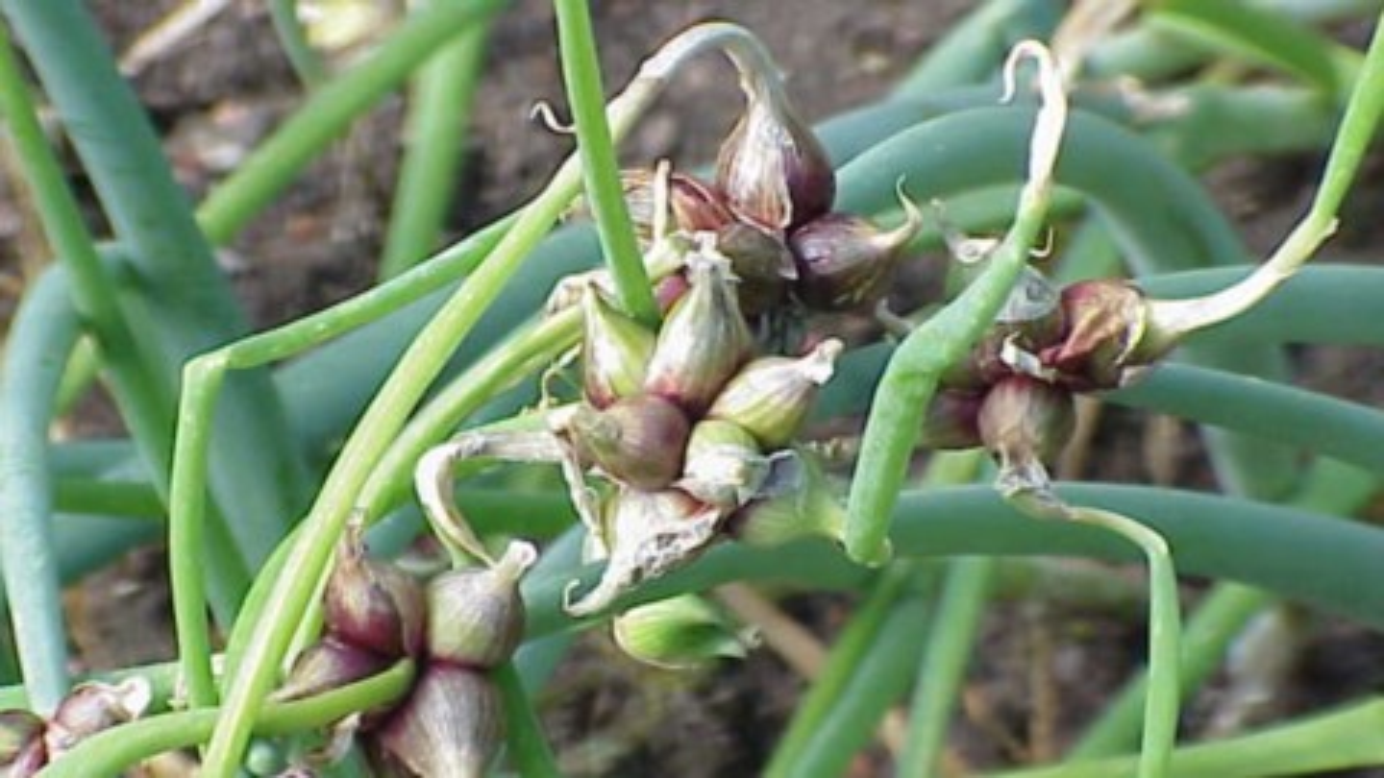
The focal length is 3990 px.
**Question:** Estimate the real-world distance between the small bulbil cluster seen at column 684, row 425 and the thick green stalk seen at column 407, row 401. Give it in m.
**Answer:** 0.038

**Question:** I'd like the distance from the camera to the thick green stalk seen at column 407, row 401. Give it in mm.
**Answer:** 537

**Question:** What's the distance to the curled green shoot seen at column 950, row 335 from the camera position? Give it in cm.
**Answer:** 50.5

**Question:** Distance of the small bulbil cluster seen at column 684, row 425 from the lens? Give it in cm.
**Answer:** 52.8

